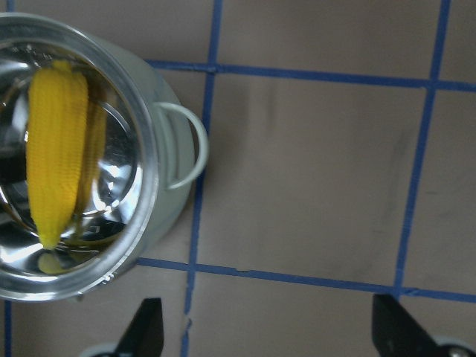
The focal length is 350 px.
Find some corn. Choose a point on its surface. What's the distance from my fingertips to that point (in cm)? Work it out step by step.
Where the fingertips would meet: at (265, 303), depth ≈ 16.0 cm
Corn: at (58, 91), depth ≈ 30.9 cm
Forward = object depth - fingertip depth = 30.9 - 16.0 = 14.9 cm
Right of the fingertips ≈ -17.4 cm
Down from the fingertips ≈ -13.7 cm
Distance = √(forward² + right² + down²) = √(14.9² + (-17.4)² + (-13.7)²) = 26.7 cm
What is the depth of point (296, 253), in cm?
40.8
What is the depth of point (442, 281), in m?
0.40
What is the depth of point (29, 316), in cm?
45.3
